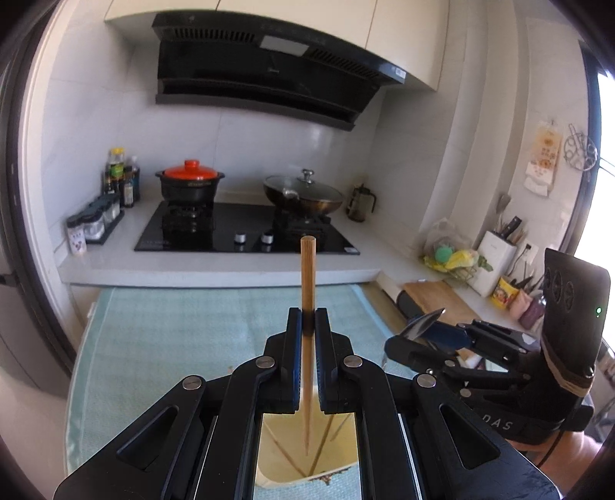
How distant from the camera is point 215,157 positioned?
938mm

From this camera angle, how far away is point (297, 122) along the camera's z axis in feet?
3.201

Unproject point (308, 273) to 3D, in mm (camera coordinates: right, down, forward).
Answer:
(1, 11, 138)

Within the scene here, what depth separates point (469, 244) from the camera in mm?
800

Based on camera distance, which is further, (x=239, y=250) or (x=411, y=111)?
(x=411, y=111)

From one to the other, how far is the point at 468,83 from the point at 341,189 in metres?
0.859

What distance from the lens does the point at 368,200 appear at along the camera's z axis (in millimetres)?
1139

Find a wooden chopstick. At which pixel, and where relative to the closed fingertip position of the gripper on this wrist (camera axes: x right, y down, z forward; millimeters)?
(307, 277), offset (1, -22, 7)

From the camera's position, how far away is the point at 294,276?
0.666 metres

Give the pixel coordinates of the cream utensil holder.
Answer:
(284,467)

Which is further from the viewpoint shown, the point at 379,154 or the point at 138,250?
the point at 379,154

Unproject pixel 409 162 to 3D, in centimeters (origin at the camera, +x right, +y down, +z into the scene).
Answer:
(45.6, -40.3, 91.2)

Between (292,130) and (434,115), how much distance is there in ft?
2.092

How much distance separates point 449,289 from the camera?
0.721 m

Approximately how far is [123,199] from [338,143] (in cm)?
102.4

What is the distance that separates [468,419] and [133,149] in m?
1.180

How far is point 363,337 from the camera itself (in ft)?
1.858

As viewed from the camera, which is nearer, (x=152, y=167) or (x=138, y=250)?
(x=138, y=250)

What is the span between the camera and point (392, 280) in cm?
73.4
